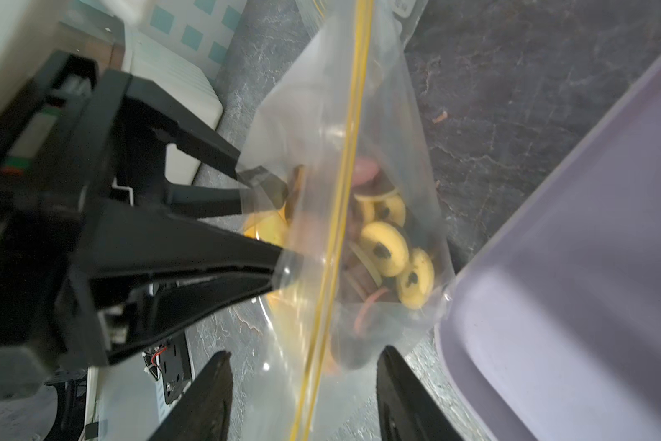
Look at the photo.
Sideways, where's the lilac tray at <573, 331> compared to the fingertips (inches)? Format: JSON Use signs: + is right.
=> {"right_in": 4.4}
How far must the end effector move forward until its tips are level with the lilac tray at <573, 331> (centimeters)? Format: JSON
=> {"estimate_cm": 2.1}
